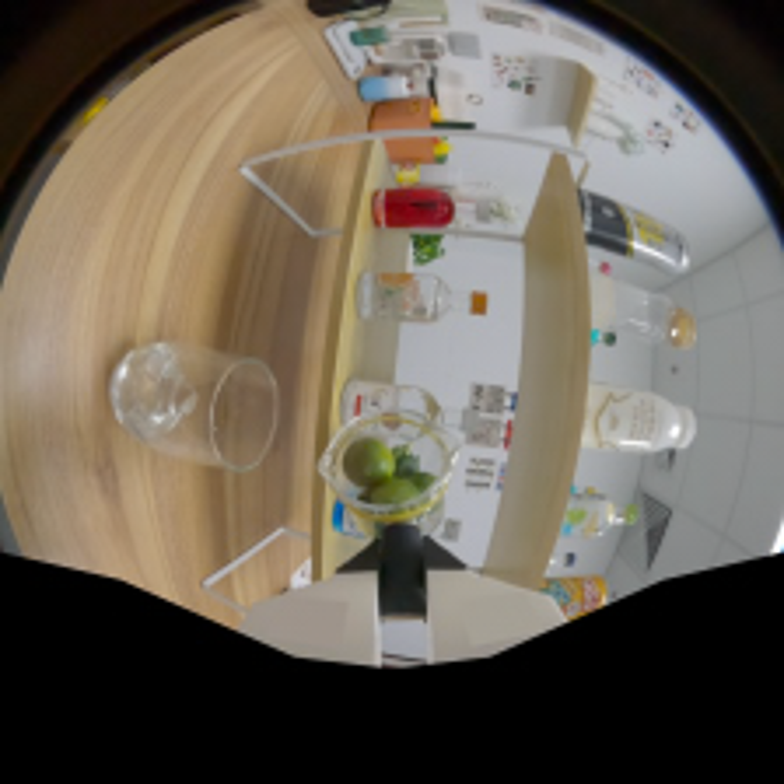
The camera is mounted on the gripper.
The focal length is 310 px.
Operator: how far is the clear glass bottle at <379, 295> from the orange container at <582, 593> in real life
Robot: 312 mm
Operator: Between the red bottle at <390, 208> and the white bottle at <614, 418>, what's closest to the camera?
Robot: The white bottle
